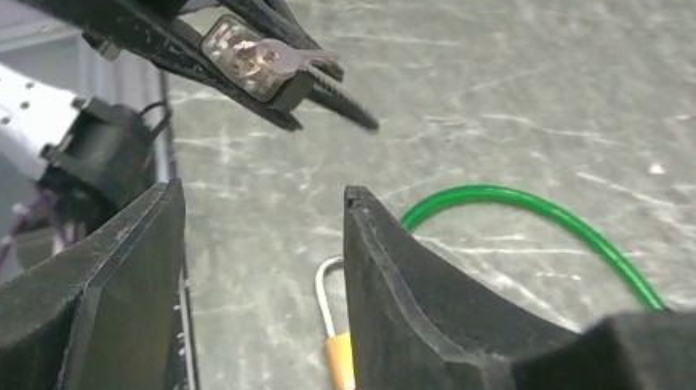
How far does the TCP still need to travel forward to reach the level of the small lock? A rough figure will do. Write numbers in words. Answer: thirteen centimetres
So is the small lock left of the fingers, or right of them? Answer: right
